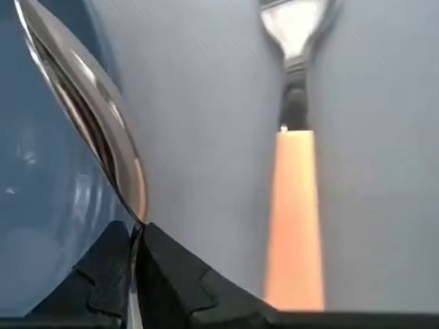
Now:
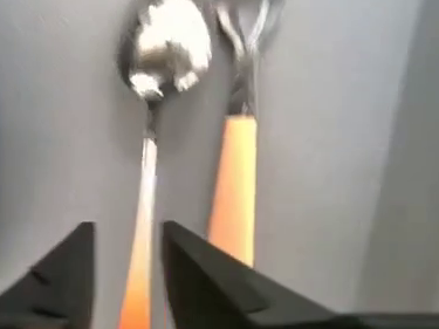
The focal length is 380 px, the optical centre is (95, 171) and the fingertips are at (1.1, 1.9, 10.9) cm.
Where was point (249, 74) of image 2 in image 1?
[300, 83]
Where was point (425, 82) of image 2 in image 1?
out of view
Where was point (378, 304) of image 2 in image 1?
out of view
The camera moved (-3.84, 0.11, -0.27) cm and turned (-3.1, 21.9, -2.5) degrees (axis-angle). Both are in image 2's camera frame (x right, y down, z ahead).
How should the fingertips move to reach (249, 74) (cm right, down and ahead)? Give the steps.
Match in image 1: (300, 83)
Lens distortion: small
Without the rotation = (300, 83) rotated by (3.1, -21.9, 2.5) degrees = (143, 78)
Shift in x = 143 - 249 = -106 px
Pixels from centre = 143 - 95 = 48 px
Depth = (focal length × move right - pixels from centre × move ahead) / shift = (380 × (-3.84) - 48 × (-0.27)) / (-106) = (-1459.2 - (-12.96)) / (-106) = -1446.24 / (-106) = 13.6 cm
Right of the camera = (x - centre x) × depth / focal length = (249 - 95) × 13.6 / 380 = 5.5 cm
Down from the camera = (y - centre y) × depth / focal length = (74 - 171) × 13.6 / 380 = -3.5 cm
Offset = (right, down, depth) - fingertips = (5.5, -3.5, 13.6) - (1.1, 1.9, 10.9) = (4.4, -5.4, 2.7) cm
Would the fingertips close on that exact spot? no
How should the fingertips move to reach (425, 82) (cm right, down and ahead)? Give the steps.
Match in image 1: out of view, so can't triangulate
Estimated depth ≈ 11.9 cm
Right of the camera ≈ 10.5 cm
Down from the camera ≈ -2.8 cm
Offset = (right, down, depth) - fingertips = (10.5, -2.8, 11.9) - (1.1, 1.9, 10.9) = (9.4, -4.7, 1.0) cm
Would the fingertips close on that exact spot? no
